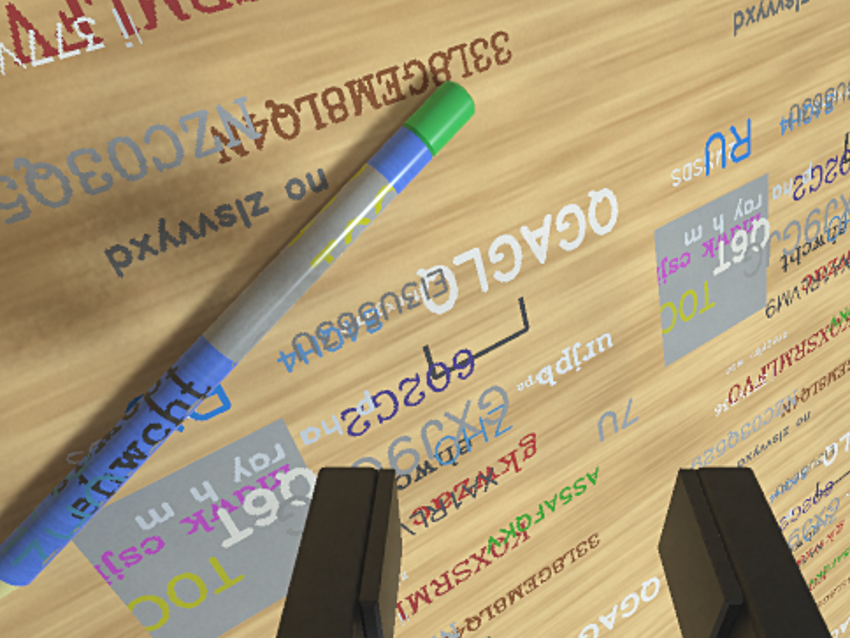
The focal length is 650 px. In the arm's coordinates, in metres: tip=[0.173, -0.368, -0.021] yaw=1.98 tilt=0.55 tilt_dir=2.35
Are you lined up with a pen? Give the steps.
Pen: at (222, 347)
Spot straight below the gripper: (358, 338)
Gap right in the picture ≈ -0.033 m
Gap up in the picture ≈ 0.008 m
Picture right, in the arm's axes = (cos(yaw), sin(yaw)) = (cos(1.98), sin(1.98)) = (-0.398, 0.917)
Picture up, in the arm's axes = (-sin(yaw), cos(yaw)) = (-0.917, -0.398)
Move = gap right × picture right + gap up × picture up = -0.033 × (-0.398, 0.917) + 0.008 × (-0.917, -0.398) = (0.006, -0.033) m
New position = tip + move = (0.173, -0.368) + (0.006, -0.033) = (0.179, -0.401) m
Distance to move = √(0.006² + (-0.033)²) = 0.034 m
Lined up (within 0.02 m)? 0.034 ≥ 0.02, so no
